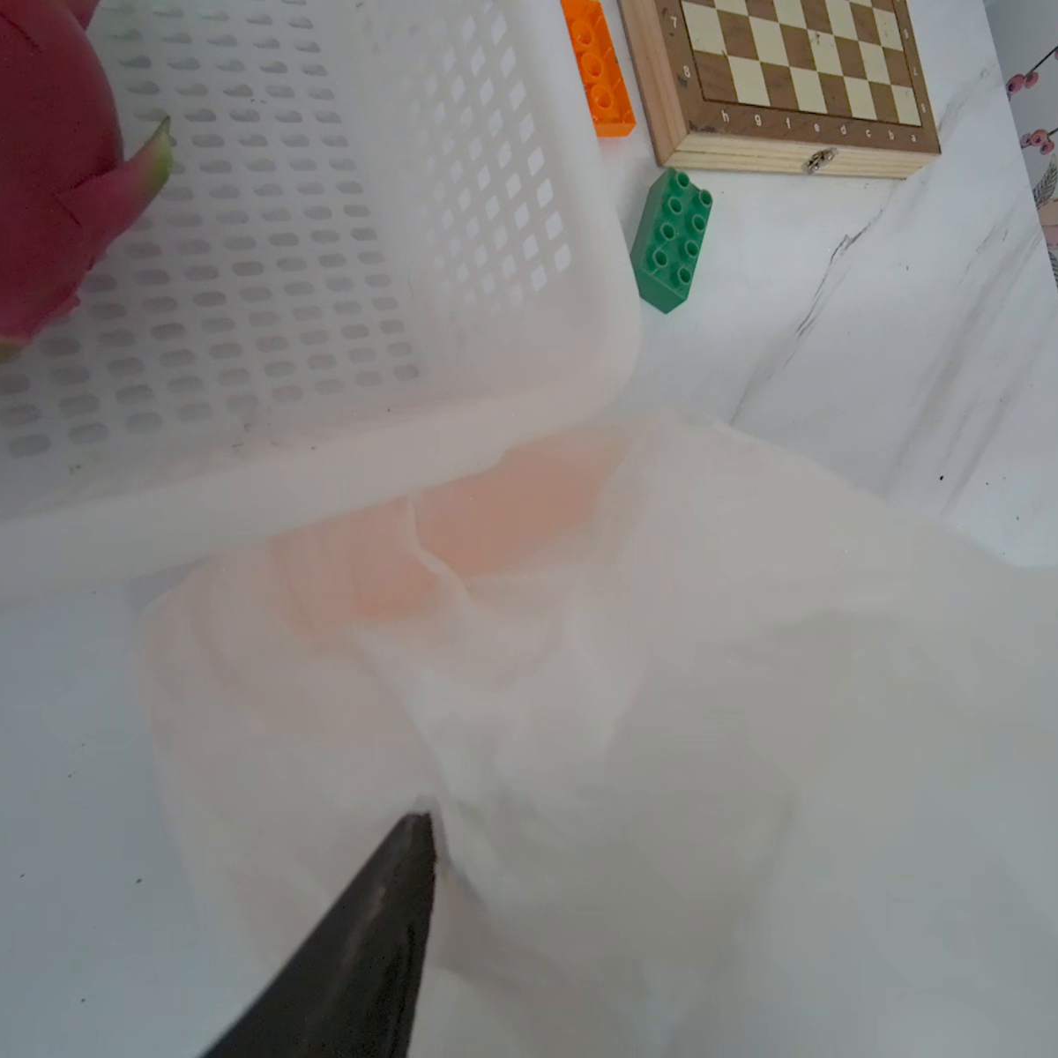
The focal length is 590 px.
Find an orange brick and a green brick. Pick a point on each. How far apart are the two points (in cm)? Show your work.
Orange brick: at (607, 82), depth ≈ 32.1 cm
Green brick: at (677, 204), depth ≈ 31.8 cm
Difference in the image plane ≈ 7.3 cm
Depth difference = 32.1 − 31.8 = 0.3 cm
Straight-line distance = √(difference in the image plane² + depth difference²) = √(7.3² + 0.3²) = 7.3 cm
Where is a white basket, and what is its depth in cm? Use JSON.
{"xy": [360, 310], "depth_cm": 24.8}
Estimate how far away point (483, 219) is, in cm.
22.2
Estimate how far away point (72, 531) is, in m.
0.122
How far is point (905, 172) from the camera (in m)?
0.440
